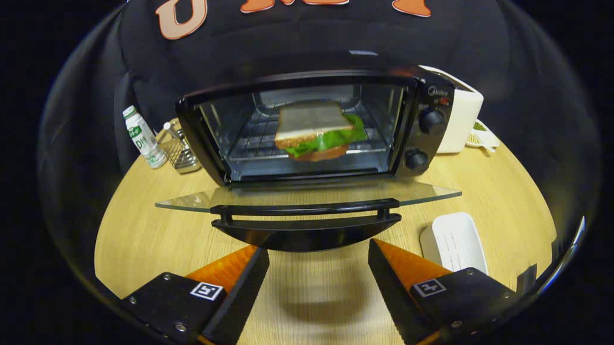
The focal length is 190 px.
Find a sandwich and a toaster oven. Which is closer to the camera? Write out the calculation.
Sandwich: at (318, 131), depth: about 22.3 cm
Toaster oven: at (397, 94), depth: about 19.8 cm
Comparison: 19.8 < 22.3
Closer: toaster oven
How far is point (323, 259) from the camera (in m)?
0.209
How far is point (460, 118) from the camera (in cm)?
27.1
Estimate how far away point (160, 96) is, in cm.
60.3
